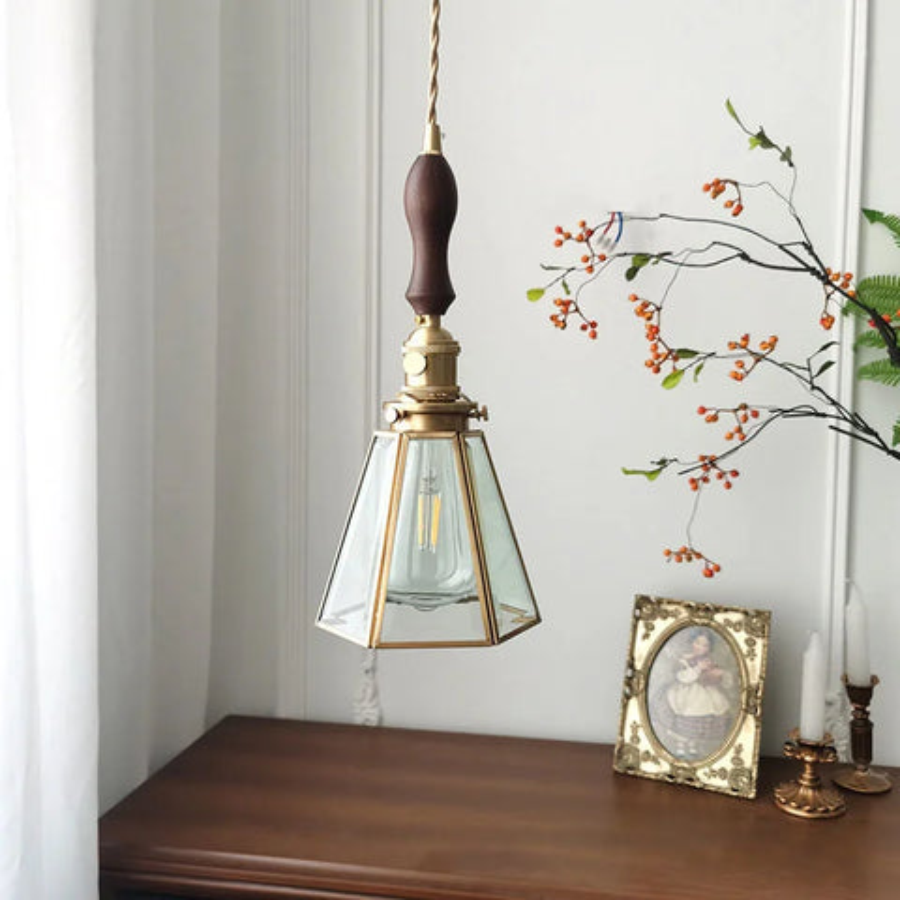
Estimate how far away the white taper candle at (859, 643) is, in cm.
152.9
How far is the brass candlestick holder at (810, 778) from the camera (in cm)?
142.7
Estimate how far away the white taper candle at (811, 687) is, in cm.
144.4
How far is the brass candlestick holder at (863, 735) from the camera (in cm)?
152.6
